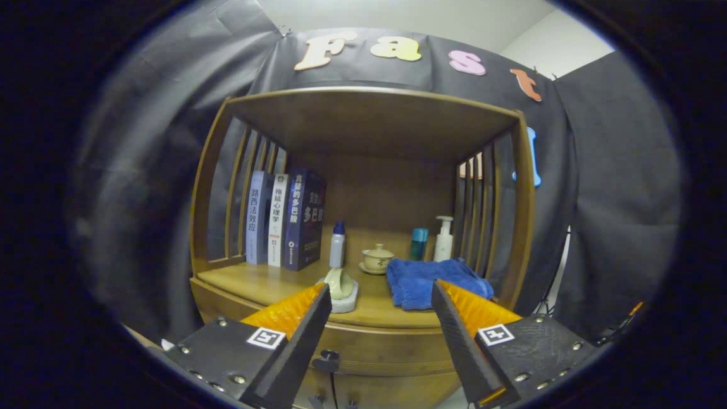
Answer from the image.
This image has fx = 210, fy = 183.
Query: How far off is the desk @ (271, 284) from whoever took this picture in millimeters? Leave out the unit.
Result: 339
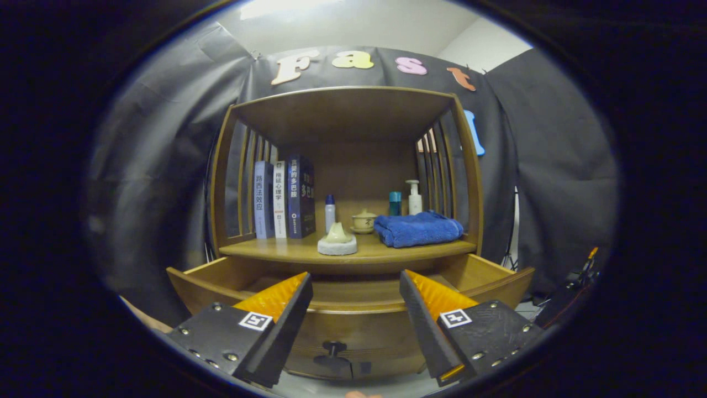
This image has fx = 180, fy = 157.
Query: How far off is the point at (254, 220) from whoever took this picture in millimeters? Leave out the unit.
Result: 463
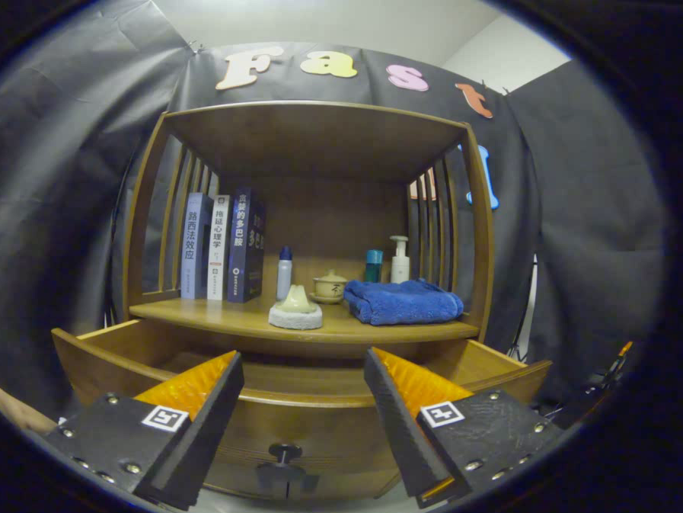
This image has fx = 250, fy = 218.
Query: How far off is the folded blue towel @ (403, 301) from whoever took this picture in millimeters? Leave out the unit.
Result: 364
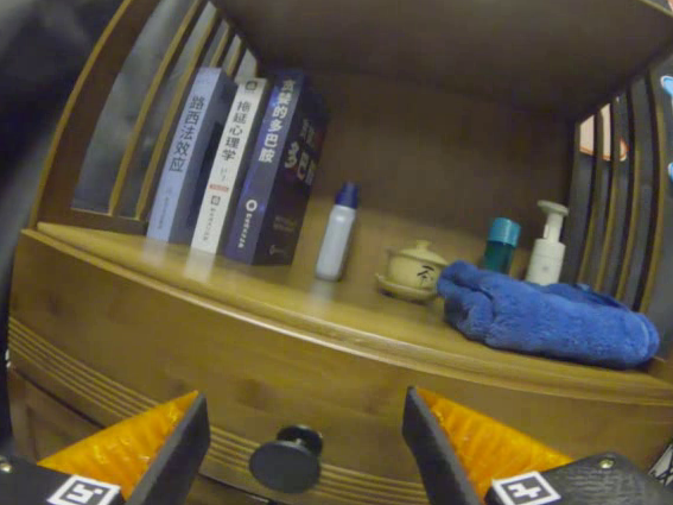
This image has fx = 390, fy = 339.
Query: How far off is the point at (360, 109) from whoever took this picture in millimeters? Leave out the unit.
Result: 587
